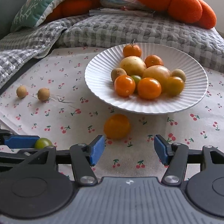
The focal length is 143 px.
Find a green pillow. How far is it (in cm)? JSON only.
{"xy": [40, 5], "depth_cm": 36.2}
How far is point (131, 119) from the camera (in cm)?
21.5
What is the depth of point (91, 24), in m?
0.376
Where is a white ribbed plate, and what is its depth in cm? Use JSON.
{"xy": [96, 82], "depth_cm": 22.3}
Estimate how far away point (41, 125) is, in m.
0.205
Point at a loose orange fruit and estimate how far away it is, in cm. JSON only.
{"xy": [117, 127], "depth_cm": 18.2}
